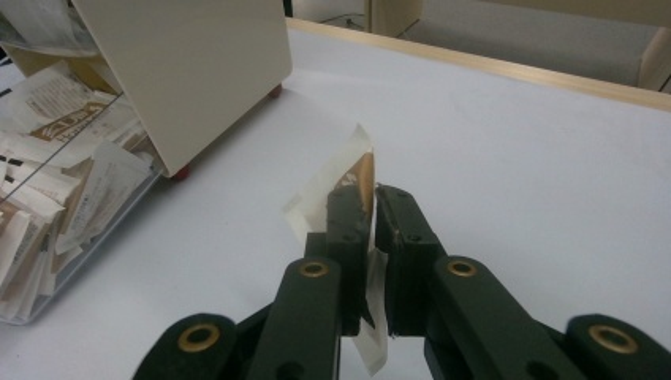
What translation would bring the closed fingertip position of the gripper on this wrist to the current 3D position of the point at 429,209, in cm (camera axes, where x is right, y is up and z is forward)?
(5.3, -0.6, 11.1)

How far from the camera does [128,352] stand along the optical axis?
172mm

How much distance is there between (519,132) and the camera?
0.270 m

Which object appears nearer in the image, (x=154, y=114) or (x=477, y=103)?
(x=154, y=114)

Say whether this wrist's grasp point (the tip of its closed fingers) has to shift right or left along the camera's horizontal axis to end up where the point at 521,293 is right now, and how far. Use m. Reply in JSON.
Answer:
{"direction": "right", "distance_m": 0.091}

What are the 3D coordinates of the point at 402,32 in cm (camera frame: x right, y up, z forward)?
(35.3, 81.7, 178.2)

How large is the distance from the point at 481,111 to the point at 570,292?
16.3 centimetres

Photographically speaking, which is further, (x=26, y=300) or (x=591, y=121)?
(x=591, y=121)

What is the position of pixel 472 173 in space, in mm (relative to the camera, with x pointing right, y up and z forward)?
(97, 12, 243)

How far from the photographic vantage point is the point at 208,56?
227 millimetres

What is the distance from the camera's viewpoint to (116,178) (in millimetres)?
199

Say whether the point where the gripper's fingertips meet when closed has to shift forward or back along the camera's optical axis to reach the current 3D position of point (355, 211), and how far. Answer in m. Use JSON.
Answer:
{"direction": "back", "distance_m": 0.019}

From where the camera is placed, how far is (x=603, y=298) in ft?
0.584

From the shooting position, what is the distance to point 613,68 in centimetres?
146.6

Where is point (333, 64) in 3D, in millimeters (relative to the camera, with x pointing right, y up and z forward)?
(-2, 131, 358)

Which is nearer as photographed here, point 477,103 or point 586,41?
point 477,103

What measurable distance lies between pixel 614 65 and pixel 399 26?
963mm

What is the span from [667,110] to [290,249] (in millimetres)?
353

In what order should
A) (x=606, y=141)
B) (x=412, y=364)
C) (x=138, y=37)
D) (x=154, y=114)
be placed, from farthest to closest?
(x=606, y=141) → (x=154, y=114) → (x=138, y=37) → (x=412, y=364)

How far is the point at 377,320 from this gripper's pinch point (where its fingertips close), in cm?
3.5

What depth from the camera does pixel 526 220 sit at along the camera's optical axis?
0.213 m

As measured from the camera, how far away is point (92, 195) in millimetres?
189

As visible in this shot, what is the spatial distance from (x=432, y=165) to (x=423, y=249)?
0.184m

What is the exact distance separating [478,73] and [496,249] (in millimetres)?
201

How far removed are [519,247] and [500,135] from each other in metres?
0.105

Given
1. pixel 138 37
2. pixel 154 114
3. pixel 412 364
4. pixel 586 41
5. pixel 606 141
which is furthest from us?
pixel 586 41

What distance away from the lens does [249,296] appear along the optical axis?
0.620ft
